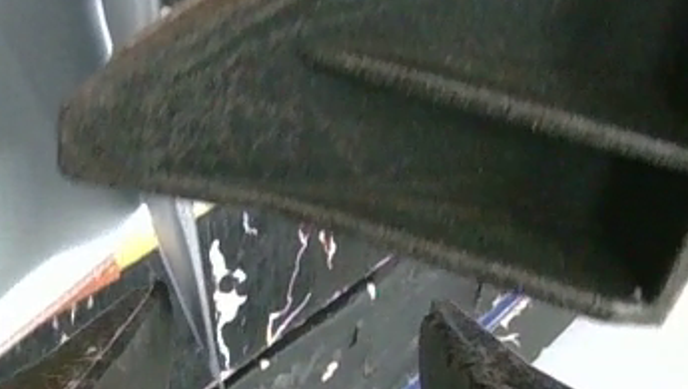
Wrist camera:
is the surface at column 595, row 138 further away than 210 millimetres from cam
=> No
Guess how far the surface at column 539, row 186 is from the lens. Report lengths in millimeters.
=> 112 millimetres
what depth is the surface at column 280, row 330 at
Report lengths in millimeters.
=> 249 millimetres
How much deeper does the surface at column 441, row 282 sit in the image than the surface at column 40, row 300? Report lengths in millimeters.
=> 162 millimetres
Camera distance of the surface at column 363, row 288? Report lengths in millimeters.
=> 282 millimetres
